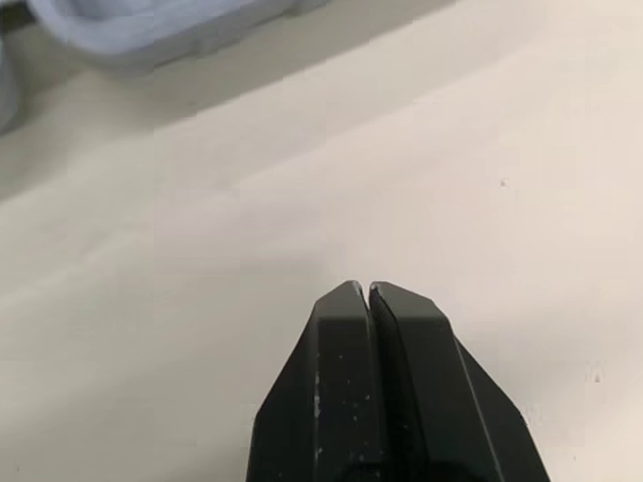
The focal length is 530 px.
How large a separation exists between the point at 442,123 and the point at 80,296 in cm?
9.6

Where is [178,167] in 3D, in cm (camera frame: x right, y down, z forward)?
(-3.3, -1.7, 12.3)

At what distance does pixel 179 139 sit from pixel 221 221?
0.021 metres

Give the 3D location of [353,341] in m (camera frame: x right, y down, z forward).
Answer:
(0.004, 0.014, 0.070)

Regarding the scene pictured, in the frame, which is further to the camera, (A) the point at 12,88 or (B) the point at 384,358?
(A) the point at 12,88

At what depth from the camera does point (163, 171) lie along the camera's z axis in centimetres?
12.3

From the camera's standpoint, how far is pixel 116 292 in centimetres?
12.0

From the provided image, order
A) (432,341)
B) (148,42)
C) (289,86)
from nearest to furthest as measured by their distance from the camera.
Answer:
(432,341), (148,42), (289,86)

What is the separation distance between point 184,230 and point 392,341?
67 millimetres

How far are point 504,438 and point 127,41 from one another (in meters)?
0.098

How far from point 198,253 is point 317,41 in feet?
0.192

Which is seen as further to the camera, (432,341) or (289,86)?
(289,86)

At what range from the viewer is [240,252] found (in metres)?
0.124

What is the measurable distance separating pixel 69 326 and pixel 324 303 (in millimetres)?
68

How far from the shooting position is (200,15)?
0.108 meters

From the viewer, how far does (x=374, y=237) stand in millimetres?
129

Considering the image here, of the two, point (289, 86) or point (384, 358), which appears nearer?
point (384, 358)

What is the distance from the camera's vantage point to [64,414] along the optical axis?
11.6 centimetres

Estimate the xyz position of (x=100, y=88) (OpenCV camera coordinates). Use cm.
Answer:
(-5.0, -3.5, 12.1)

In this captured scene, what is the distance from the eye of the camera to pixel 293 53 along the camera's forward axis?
0.128m

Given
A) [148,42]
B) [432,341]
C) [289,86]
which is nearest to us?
[432,341]

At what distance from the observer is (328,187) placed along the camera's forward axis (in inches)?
5.04

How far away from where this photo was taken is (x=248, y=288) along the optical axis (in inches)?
4.85
